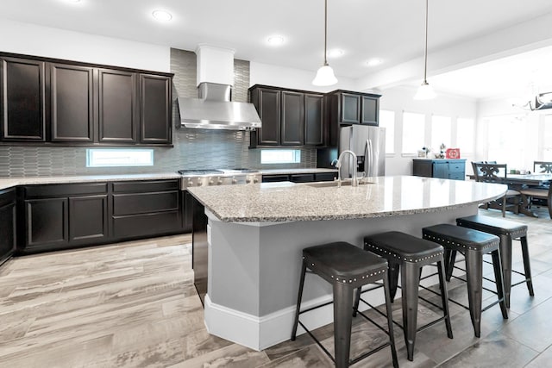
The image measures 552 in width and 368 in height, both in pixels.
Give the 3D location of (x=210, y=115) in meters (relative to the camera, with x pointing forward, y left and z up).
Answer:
(4.19, 0.96, 0.99)

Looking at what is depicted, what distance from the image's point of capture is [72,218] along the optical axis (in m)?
3.43

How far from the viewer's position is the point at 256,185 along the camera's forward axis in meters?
2.64

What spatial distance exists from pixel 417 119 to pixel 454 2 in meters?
4.71

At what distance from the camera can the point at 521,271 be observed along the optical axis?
2846 millimetres

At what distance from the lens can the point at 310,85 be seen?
5613 mm

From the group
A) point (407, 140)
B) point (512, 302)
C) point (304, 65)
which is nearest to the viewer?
point (512, 302)

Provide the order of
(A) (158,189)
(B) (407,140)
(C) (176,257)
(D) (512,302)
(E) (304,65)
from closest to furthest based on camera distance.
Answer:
1. (D) (512,302)
2. (C) (176,257)
3. (A) (158,189)
4. (E) (304,65)
5. (B) (407,140)

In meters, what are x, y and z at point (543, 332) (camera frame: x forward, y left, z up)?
(1.89, -1.76, -0.97)

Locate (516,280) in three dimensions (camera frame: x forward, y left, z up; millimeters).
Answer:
(2666, -2223, -894)

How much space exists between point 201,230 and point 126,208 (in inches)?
78.7

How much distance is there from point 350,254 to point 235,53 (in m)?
4.06

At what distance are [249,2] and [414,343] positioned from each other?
11.2ft

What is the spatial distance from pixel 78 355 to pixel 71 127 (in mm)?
2929

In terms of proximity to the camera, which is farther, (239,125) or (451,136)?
(451,136)

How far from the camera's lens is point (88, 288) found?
2.53 m

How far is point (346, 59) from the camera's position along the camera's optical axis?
4.96 m

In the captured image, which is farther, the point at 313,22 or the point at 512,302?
the point at 313,22

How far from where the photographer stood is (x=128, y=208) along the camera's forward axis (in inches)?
147

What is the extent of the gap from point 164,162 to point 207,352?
11.0 feet

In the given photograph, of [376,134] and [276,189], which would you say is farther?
[376,134]

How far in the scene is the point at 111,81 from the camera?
12.4 feet

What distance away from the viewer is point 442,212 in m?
2.54
